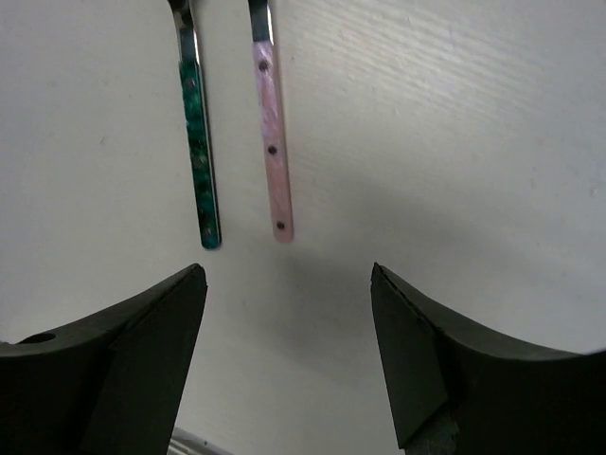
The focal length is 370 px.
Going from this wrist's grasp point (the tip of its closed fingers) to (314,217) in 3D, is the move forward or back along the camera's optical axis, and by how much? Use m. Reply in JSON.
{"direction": "forward", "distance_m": 0.082}

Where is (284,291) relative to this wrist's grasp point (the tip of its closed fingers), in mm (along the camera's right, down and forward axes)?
(-6, 22, 100)

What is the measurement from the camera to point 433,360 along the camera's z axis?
7.9 cm

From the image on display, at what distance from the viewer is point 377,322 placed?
0.141 meters

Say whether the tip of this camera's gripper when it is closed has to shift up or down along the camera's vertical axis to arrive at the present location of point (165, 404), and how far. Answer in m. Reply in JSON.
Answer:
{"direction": "down", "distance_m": 0.033}

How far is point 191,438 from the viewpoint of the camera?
0.303 meters

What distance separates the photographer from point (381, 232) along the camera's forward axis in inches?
8.89

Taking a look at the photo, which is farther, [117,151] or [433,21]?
[117,151]

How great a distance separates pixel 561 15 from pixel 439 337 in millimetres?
190

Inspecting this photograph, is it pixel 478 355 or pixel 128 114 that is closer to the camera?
pixel 478 355

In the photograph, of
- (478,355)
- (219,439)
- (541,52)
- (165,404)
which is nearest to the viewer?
(478,355)

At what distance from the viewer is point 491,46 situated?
0.189 metres

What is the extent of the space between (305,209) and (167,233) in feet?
0.326

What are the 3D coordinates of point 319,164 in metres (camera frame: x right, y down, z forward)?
(0.010, -0.041, 0.222)

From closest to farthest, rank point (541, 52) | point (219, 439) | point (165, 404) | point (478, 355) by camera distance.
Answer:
point (478, 355) → point (165, 404) → point (541, 52) → point (219, 439)

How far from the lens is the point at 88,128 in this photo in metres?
0.246

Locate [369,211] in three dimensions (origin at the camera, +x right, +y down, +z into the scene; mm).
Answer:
(40, -13, 224)

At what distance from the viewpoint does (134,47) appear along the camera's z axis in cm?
22.6

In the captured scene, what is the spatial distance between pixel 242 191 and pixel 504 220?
15.6cm

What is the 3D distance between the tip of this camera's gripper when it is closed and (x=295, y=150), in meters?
0.099

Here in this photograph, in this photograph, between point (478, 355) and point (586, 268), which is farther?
point (586, 268)

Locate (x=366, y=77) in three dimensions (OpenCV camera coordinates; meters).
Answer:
(0.035, -0.086, 0.204)

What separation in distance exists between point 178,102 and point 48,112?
0.320 ft

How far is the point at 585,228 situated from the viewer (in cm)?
20.2

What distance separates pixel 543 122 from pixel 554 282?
91 millimetres

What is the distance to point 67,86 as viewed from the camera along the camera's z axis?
0.241m

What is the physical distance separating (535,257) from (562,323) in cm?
4.5
